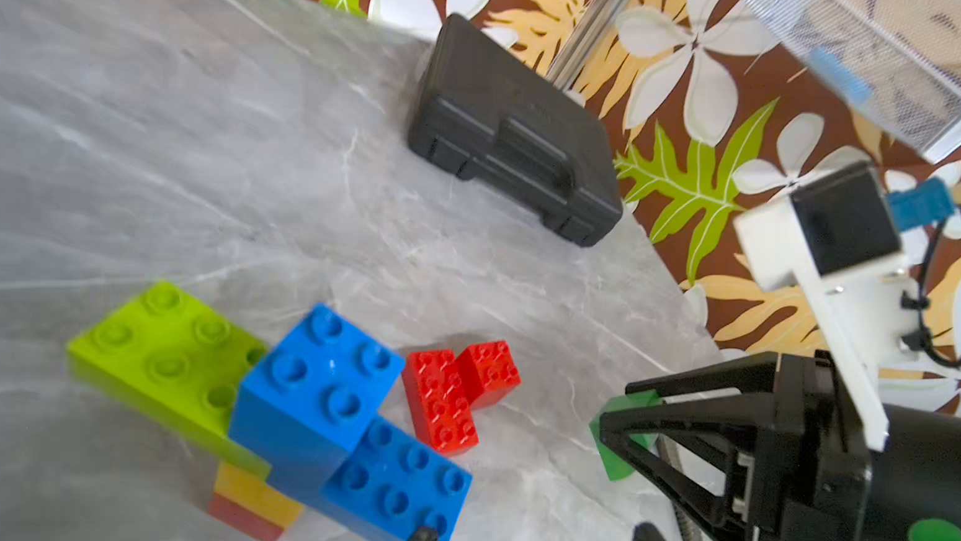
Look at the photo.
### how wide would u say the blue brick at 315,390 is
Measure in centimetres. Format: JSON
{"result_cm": 3.1}

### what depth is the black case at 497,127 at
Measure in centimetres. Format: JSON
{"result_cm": 38.9}

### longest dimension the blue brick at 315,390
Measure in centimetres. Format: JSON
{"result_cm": 4.6}

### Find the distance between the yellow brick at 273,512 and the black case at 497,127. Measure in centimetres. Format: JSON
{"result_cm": 33.2}

